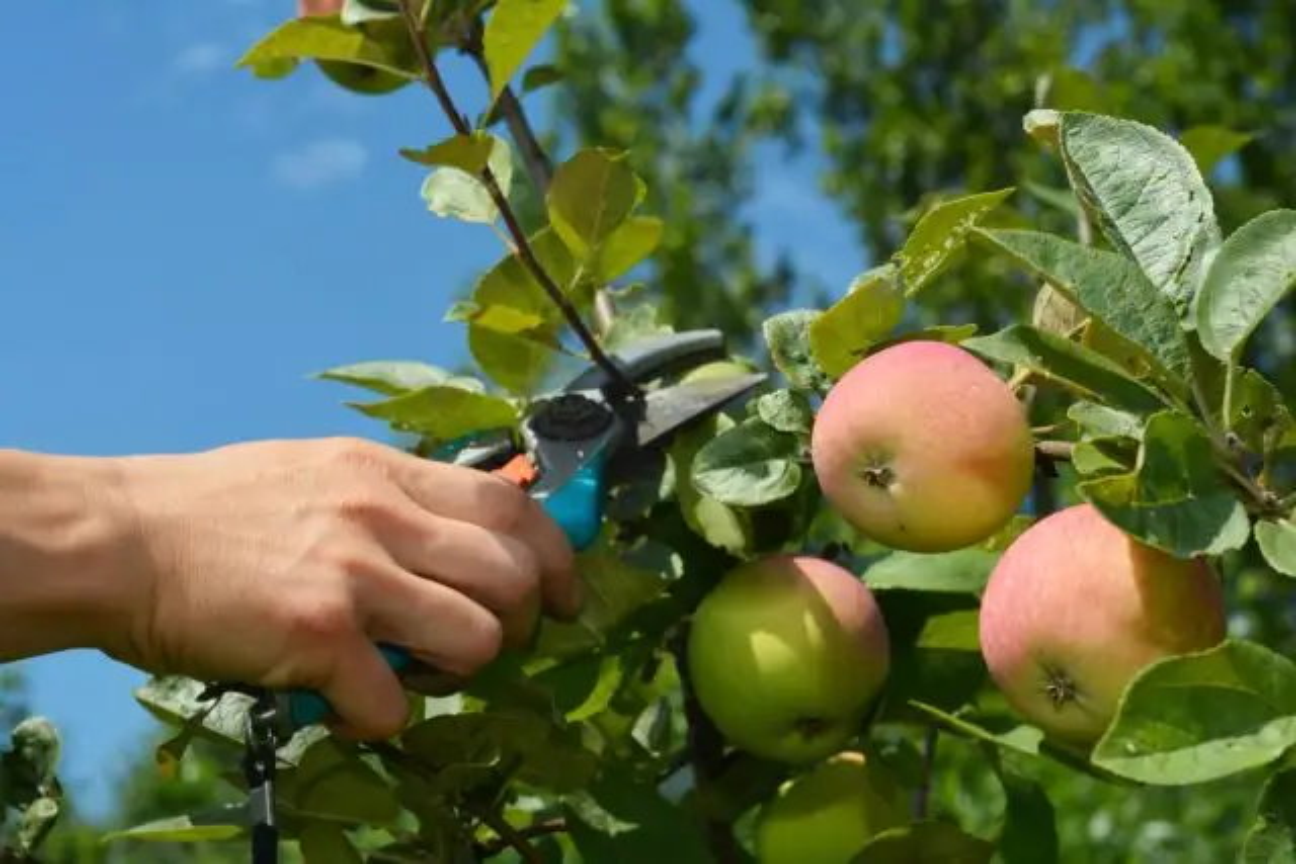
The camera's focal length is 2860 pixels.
depth from camera for the apple seen at 1088,620
(in meters) Reply in plain English. Around 0.802 metres.
Find the depth of the pruning shears seen at 580,448. (in meters) Reply in plain English. It's 0.991 metres away.
Which object has the greater depth, the surface at 1076,644 or the surface at 501,440? Reply in plain English. The surface at 501,440 is further away.
Give me the direct distance from the pruning shears seen at 580,448 to the surface at 501,440. (in meters) Reply in plain English. My estimate is 0.052 metres.
The surface at 1167,255 or the blue tool handle seen at 557,506: which one is farther away from the camera? Reply in plain English. The more distant is the blue tool handle seen at 557,506.
How far does the surface at 1159,573 lie from the point of view of this shot? (in meters) Reply in plain English. Somewhere near 0.798 metres.
